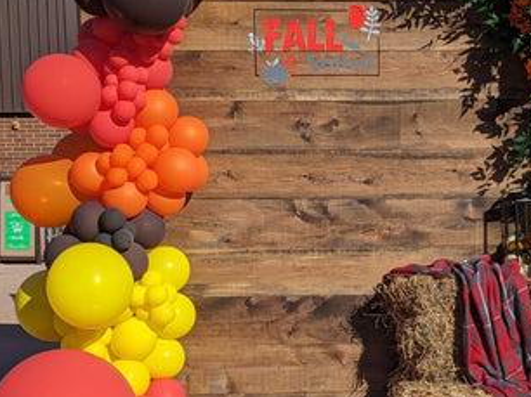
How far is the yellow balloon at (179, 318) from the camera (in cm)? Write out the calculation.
Endpoints: (186, 295), (165, 339)
True size: about 25.9 cm
Apparent size = sqrt((186 - 165)^2 + (339 - 295)^2) = 49 px
Focal length: about 940 px
Depth = focal length * true size / apparent size = 940 * 25.9 / 49 = 496.9 cm
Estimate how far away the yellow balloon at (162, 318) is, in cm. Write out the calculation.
Endpoints: (161, 304), (161, 333)
True size: about 15.1 cm
Apparent size = 333 - 304 = 29 px
Depth = focal length * true size / apparent size = 940 * 15.1 / 29 = 489.4 cm
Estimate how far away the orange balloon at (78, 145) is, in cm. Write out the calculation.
Endpoints: (51, 154), (91, 139)
True size: about 22.6 cm
Apparent size = sqrt((91 - 51)^2 + (154 - 139)^2) = 43 px
Depth = focal length * true size / apparent size = 940 * 22.6 / 43 = 494.0 cm
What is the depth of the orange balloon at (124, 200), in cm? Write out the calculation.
Endpoints: (110, 188), (136, 215)
True size: about 19.0 cm
Apparent size = sqrt((136 - 110)^2 + (215 - 188)^2) = 37 px
Depth = focal length * true size / apparent size = 940 * 19.0 / 37 = 482.7 cm
